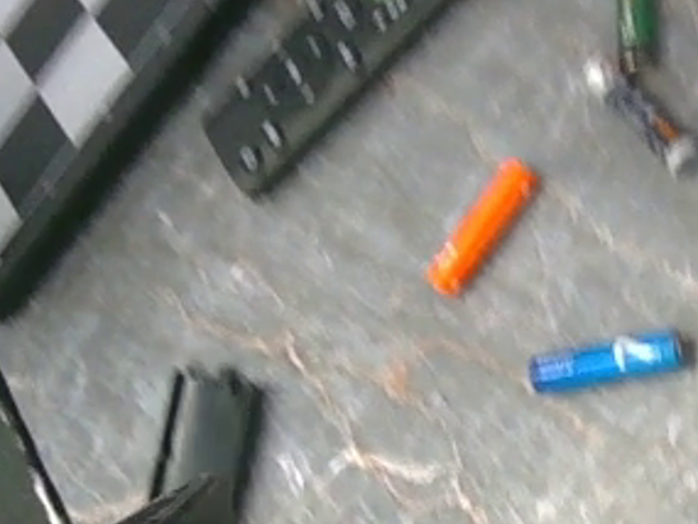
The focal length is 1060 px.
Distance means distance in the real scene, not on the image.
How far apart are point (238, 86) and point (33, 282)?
0.121 metres

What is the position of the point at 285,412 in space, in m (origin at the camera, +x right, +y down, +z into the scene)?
(-0.019, 0.049, 0.346)

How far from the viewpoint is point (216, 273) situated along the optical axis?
37.9 centimetres

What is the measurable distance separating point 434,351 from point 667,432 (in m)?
0.078

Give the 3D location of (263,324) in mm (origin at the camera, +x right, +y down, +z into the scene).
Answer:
(-27, 21, 360)

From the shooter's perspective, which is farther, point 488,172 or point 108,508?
point 108,508

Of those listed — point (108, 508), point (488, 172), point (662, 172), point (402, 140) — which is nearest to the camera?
point (662, 172)

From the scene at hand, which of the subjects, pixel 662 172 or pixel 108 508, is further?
pixel 108 508

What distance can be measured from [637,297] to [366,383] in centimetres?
9.2

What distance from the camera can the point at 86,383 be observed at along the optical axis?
0.406 m

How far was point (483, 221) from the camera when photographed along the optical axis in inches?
12.09

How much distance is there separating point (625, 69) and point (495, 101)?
0.147ft

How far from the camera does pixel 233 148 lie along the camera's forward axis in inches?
14.52

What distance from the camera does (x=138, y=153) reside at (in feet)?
1.359

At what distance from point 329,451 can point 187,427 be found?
0.057 m

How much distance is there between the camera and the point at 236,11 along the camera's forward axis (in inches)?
15.42

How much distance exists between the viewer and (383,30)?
0.341 meters

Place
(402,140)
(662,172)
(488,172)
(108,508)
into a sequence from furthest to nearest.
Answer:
(108,508) → (402,140) → (488,172) → (662,172)

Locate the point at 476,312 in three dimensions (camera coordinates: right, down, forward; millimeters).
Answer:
(38, 15, 311)

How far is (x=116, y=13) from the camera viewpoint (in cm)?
41.0

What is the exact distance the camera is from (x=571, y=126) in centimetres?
30.7

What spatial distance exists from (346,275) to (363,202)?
2.4 centimetres
